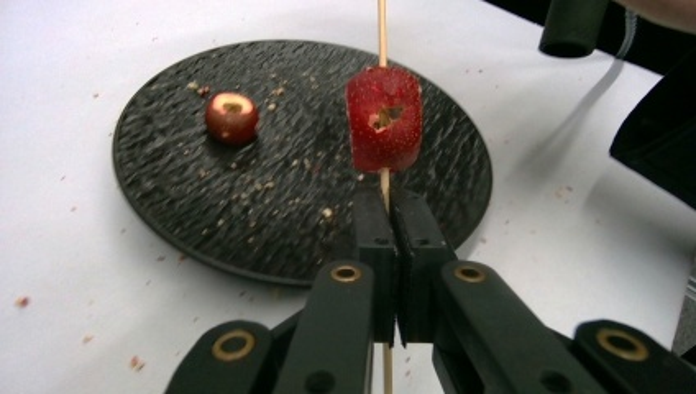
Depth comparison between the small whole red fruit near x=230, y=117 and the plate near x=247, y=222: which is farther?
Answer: It's the small whole red fruit.
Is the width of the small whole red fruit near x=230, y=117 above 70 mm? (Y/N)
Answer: N.
